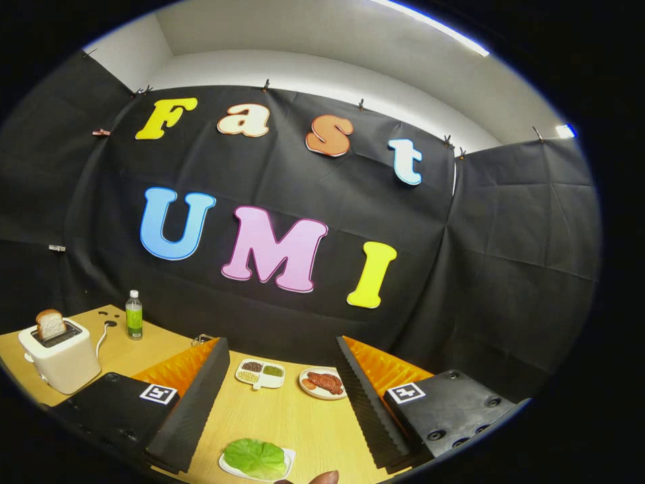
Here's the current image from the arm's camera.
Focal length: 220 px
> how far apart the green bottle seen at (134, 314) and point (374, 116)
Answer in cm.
136.9 centimeters
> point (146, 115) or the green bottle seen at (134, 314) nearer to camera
The green bottle seen at (134, 314)
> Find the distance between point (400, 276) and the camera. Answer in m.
0.872 meters
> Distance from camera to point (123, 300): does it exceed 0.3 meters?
Yes
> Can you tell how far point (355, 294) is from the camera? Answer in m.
0.831 meters
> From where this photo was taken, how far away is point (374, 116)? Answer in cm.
89.0 centimeters
